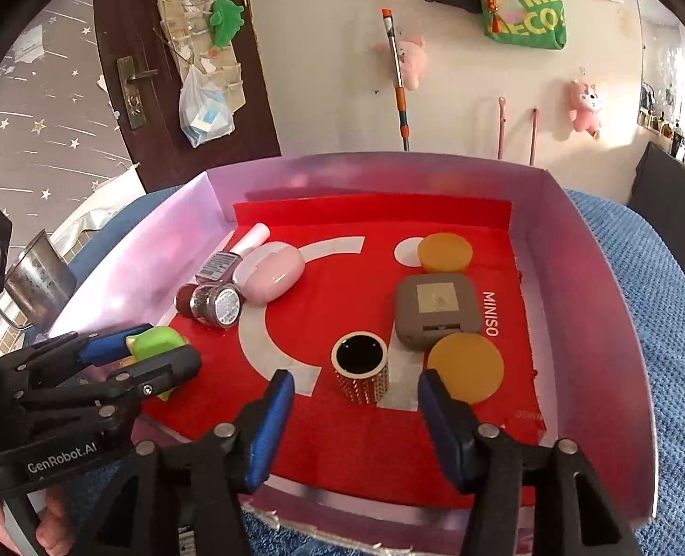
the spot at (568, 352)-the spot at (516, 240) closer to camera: The spot at (568, 352)
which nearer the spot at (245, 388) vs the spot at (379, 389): The spot at (379, 389)
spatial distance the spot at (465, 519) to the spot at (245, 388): 13.6cm
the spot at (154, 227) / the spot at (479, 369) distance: 26.8cm
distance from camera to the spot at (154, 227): 21.4cm
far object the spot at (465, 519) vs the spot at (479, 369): The spot at (479, 369)
